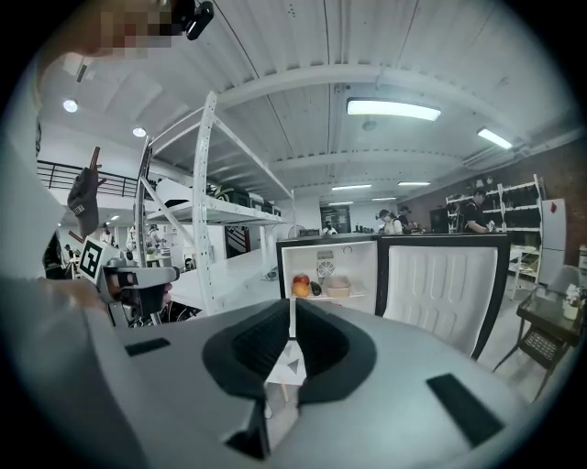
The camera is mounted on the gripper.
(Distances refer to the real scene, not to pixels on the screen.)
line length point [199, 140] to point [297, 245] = 2 ft
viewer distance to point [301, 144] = 8 ft
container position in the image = [337, 287]
